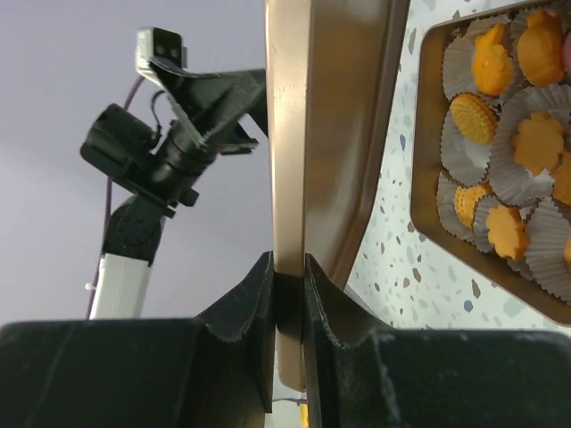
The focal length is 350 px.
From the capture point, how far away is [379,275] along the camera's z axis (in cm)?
57.7

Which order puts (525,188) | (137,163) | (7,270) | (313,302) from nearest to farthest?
(313,302), (525,188), (137,163), (7,270)

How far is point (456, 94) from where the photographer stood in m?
0.300

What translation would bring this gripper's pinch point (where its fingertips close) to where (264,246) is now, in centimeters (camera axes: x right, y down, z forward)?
(-6.0, 4.1, 62.6)

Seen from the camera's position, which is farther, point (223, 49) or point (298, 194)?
point (223, 49)

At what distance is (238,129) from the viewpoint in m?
0.372

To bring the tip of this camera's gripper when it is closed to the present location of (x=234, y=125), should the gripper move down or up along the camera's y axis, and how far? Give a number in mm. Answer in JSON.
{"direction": "up", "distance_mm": 100}

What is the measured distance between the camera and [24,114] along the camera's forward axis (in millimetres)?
593

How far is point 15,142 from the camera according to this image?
599mm

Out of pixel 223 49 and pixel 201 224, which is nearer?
pixel 223 49

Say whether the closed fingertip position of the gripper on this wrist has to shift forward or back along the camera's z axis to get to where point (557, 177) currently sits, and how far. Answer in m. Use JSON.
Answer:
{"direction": "forward", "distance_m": 0.074}

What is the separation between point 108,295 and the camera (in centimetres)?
40.2

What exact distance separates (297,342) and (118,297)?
353 millimetres

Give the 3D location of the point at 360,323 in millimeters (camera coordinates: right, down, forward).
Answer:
(15, 23, 77)

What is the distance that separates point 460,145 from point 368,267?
1.074 feet

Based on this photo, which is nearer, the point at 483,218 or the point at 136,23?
the point at 483,218

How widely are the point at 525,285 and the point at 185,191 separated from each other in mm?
346

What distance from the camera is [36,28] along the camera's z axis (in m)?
0.568

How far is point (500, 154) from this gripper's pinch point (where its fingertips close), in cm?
21.2

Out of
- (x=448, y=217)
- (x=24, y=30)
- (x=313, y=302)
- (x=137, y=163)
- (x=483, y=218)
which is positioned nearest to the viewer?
(x=313, y=302)

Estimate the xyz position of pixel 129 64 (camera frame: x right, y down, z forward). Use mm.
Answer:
(-288, -275, 616)

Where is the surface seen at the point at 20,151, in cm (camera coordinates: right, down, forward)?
(-47.6, -12.0, 60.5)

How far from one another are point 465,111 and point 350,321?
278 millimetres

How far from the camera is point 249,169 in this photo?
72.1 centimetres

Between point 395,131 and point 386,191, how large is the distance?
8.9cm

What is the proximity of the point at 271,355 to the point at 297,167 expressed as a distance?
58mm

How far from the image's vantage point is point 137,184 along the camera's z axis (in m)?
0.394
